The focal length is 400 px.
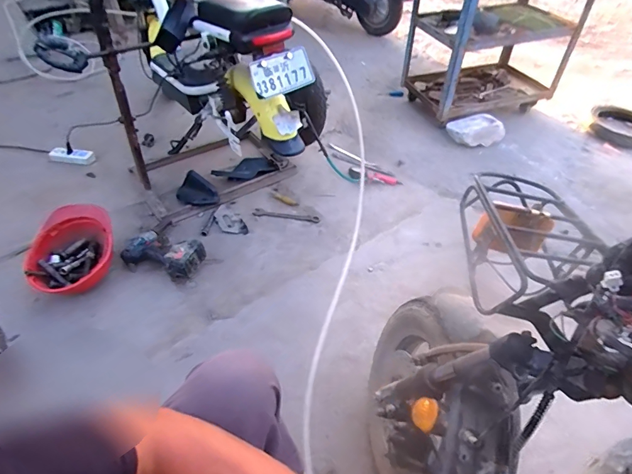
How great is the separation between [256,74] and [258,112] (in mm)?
147

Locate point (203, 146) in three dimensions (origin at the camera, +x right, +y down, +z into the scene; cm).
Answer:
(-48.3, -38.7, 170.9)

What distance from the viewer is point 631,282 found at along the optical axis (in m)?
0.372

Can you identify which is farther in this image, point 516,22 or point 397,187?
point 516,22

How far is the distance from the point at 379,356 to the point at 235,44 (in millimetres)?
875

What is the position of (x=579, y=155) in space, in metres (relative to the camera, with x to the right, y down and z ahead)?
(1.268, -0.392, 1.930)

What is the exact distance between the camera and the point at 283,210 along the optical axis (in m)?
1.497

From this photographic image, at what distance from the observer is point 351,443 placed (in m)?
0.884

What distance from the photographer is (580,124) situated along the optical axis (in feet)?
6.821

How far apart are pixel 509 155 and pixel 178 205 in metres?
1.488

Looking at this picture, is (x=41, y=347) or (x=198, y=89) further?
(x=198, y=89)

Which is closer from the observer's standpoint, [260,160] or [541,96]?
[260,160]

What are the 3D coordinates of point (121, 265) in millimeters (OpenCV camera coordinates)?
(-637, 94, 1301)

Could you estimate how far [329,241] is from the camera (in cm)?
140.6

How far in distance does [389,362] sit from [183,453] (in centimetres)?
59.8

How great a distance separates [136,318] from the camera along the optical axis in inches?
44.18

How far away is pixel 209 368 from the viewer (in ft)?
1.563

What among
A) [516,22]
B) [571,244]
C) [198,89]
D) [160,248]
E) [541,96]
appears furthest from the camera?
[541,96]

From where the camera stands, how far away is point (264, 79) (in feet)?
3.415

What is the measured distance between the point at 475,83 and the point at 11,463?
2.284 metres

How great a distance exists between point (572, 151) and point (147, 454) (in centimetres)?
215.8

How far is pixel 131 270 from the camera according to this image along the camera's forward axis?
1271mm

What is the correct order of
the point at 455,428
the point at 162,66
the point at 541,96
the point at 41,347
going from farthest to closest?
the point at 541,96 → the point at 162,66 → the point at 41,347 → the point at 455,428
